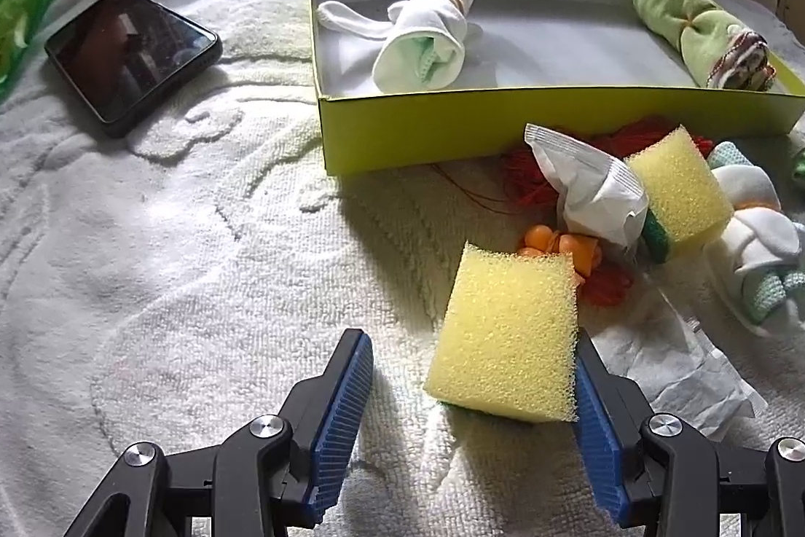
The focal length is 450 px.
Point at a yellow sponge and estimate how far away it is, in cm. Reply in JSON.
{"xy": [508, 333], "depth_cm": 10.5}
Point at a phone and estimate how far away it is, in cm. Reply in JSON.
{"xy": [132, 56], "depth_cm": 18.0}
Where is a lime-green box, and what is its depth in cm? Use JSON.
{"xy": [464, 132], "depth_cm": 15.7}
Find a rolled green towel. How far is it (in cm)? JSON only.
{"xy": [704, 30], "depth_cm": 22.2}
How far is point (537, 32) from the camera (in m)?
0.239
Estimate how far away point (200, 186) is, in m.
0.154
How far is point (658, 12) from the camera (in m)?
0.246
